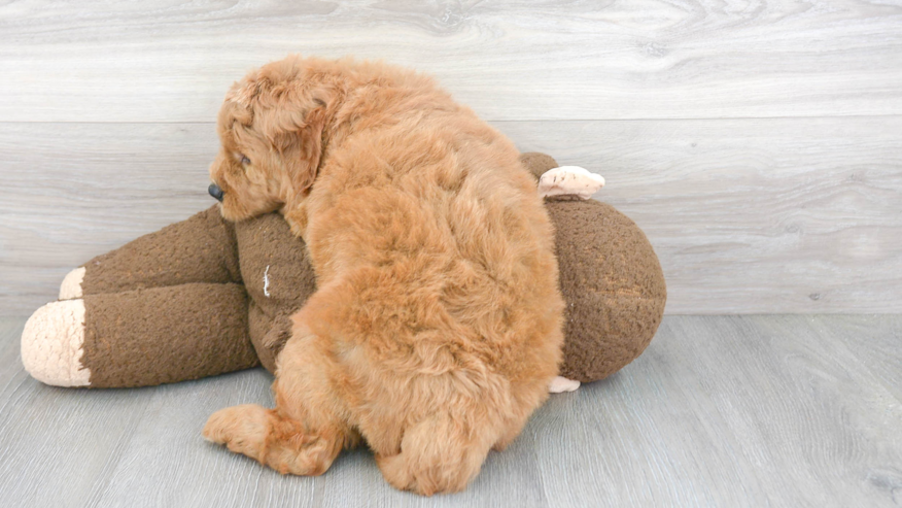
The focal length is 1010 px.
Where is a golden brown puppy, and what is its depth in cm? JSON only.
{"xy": [392, 272], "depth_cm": 68.2}
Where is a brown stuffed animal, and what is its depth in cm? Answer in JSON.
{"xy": [269, 277], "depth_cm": 80.5}
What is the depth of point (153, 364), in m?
0.819
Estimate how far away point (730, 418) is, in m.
0.801
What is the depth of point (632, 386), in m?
0.851
